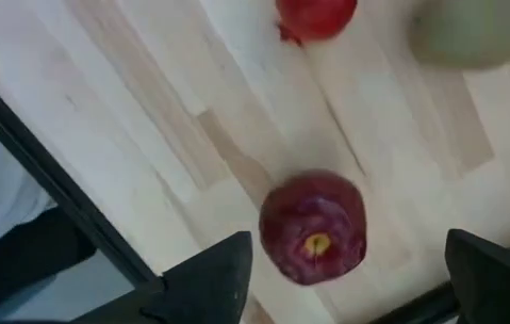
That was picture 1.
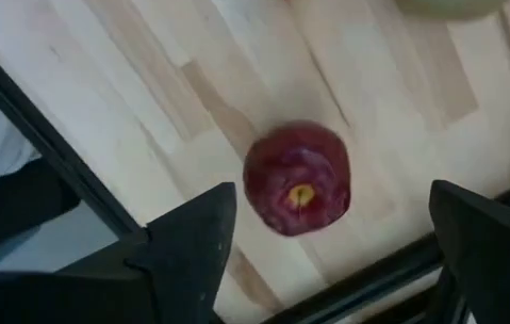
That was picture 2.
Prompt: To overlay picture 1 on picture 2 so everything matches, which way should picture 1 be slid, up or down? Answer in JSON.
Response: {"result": "up"}

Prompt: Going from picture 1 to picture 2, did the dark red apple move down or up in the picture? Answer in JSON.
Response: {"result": "up"}

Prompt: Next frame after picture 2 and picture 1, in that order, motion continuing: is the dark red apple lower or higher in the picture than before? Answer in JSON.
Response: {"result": "lower"}

